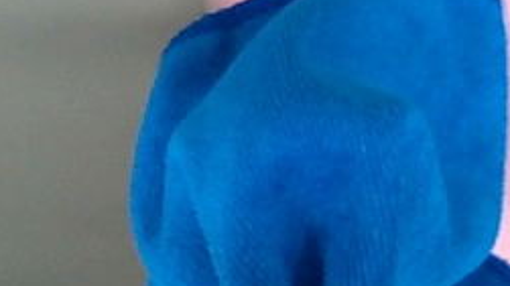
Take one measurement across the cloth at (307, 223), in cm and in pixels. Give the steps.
Actual size ≈ 7.9 cm
Edges: (140, 243), (501, 202)
Size in pixels = sqrt((501 - 140)^2 + (243 - 202)^2) = 363 px
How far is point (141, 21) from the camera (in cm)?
39.5
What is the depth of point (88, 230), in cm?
42.3
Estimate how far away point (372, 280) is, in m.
0.134
